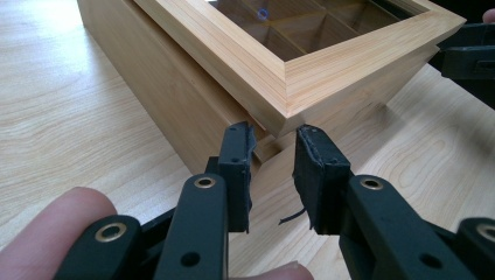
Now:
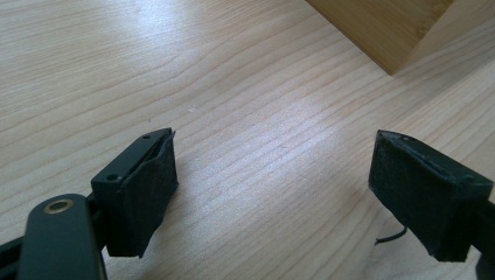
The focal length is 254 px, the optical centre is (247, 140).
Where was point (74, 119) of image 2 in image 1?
out of view
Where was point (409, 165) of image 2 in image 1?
on the gripper
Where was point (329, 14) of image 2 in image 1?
[184, 158]
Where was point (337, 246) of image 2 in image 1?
out of view
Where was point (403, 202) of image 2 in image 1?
on the gripper
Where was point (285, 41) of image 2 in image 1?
[138, 187]
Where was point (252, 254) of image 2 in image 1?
out of view
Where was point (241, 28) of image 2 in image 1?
[96, 174]
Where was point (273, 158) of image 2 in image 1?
out of view
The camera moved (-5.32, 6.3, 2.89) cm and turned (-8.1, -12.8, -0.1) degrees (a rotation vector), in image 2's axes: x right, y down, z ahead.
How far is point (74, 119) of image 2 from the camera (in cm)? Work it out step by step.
In image 1: out of view, so can't triangulate
Estimated depth: about 11.3 cm
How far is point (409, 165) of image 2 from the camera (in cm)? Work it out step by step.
In image 1: it moves with the camera, so can't triangulate
Estimated depth: about 7.4 cm
